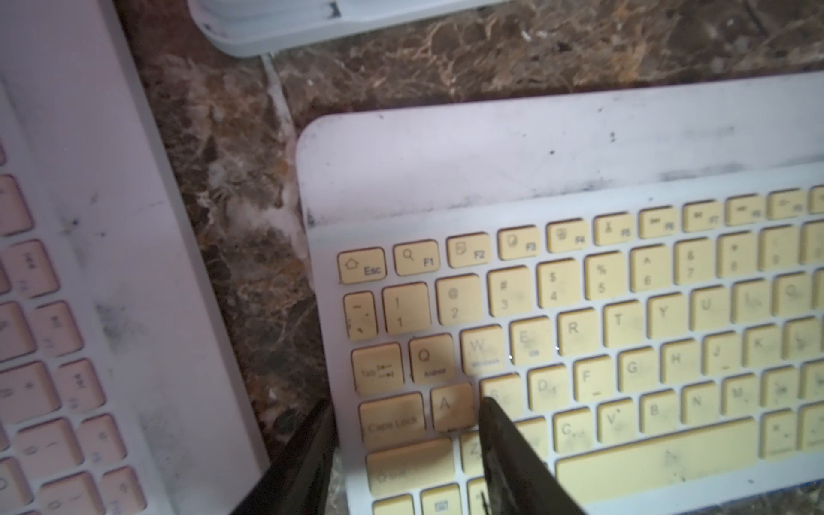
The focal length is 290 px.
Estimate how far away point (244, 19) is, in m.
0.08
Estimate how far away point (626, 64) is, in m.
0.09
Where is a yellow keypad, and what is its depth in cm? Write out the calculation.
Pixel: (470, 247)
Edges: (447, 253), (491, 247)
Apparent size = √((491 − 447)² + (253 − 247)²) = 44 px
Real size ≈ 1.3 cm
Distance = focal length × real size / apparent size = 290 × 1.3 / 44 = 8.6 cm
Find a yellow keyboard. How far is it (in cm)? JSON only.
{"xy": [628, 310], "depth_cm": 9.1}
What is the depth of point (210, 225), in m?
0.08
